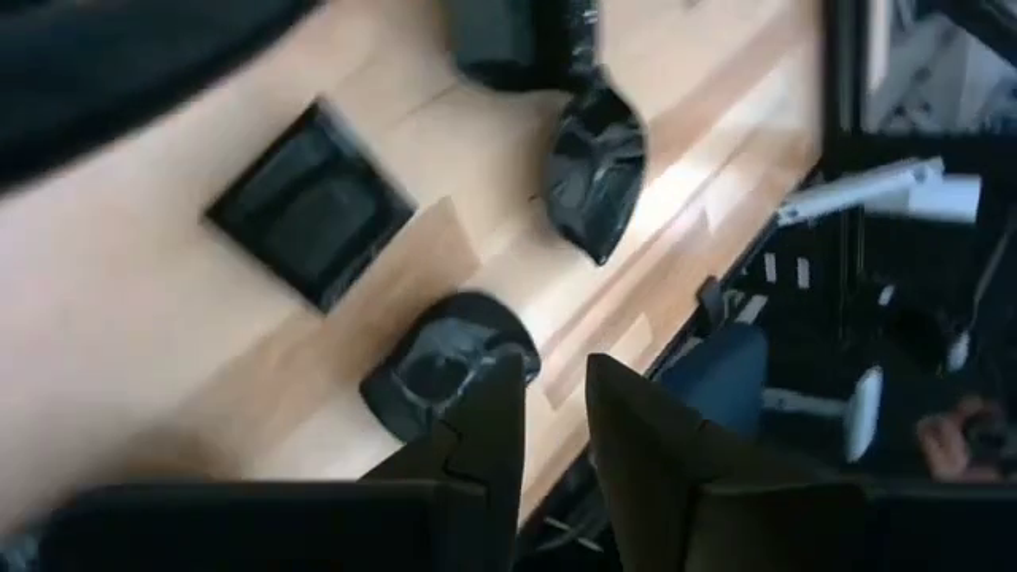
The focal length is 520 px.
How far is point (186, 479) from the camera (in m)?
0.205
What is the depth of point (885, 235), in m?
0.649
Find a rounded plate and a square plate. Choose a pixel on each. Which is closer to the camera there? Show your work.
Rounded plate: pixel (447, 358), depth ~ 25.0 cm
Square plate: pixel (310, 207), depth ~ 20.5 cm
Comparison: 20.5 < 25.0
Closer to the camera: square plate
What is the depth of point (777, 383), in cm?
141.8
